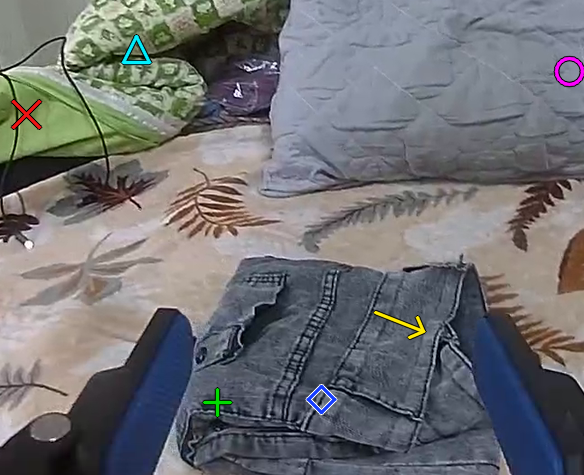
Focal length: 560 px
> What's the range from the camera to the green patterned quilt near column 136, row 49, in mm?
Approximately 785mm.
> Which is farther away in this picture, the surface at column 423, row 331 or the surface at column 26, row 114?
Looks like the surface at column 26, row 114.
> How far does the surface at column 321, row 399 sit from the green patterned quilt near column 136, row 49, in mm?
Estimated: 632mm.
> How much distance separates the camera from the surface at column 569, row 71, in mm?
The camera is 581mm from the surface at column 569, row 71.
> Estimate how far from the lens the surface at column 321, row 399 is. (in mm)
Around 356mm.
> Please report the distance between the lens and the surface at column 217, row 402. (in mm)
353mm, roughly.
